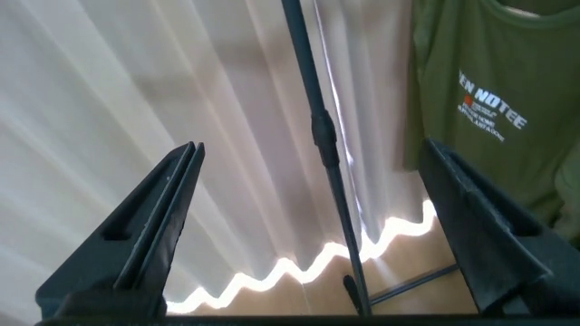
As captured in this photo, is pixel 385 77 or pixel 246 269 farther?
pixel 246 269

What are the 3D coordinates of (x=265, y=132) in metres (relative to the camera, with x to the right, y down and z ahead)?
(-0.055, -0.082, 0.778)

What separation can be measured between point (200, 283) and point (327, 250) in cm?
50.1

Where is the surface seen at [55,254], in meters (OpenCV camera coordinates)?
(-0.664, 0.262, 0.856)

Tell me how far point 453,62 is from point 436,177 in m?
0.60

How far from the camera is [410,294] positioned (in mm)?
1004

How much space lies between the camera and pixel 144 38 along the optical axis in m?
0.57

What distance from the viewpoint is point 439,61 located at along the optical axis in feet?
2.03

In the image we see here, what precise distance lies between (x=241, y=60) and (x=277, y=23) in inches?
4.21

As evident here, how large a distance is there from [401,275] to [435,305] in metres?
0.14

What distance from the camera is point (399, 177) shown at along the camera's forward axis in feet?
3.16

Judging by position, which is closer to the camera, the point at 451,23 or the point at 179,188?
the point at 179,188

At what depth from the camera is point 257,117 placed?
74.3 cm

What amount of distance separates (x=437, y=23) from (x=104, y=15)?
61.8cm

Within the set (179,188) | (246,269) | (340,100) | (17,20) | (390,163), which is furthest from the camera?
(246,269)

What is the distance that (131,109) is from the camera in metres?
0.64

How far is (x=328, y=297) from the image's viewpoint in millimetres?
1086

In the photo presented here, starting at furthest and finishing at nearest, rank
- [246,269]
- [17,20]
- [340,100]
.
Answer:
[246,269]
[340,100]
[17,20]

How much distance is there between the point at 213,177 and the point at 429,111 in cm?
56.8

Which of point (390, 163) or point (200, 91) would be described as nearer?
point (200, 91)

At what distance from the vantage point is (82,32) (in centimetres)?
52.5

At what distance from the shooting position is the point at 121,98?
621 mm

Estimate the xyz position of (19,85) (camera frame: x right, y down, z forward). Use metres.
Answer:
(-0.512, -0.152, 0.570)
